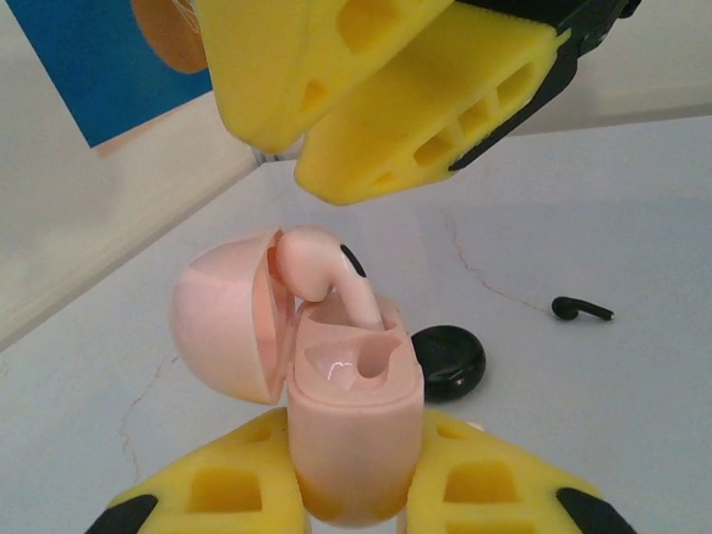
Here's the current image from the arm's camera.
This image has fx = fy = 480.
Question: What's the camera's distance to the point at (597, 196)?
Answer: I'd estimate 39.6 centimeters.

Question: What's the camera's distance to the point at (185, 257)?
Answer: I'd estimate 53.5 centimeters.

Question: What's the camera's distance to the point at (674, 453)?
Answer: I'd estimate 20.3 centimeters.

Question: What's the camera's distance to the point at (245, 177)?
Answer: I'd estimate 73.0 centimeters.

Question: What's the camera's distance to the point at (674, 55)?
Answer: I'd estimate 49.9 centimeters.

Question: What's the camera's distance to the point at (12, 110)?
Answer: I'd estimate 49.7 centimeters.

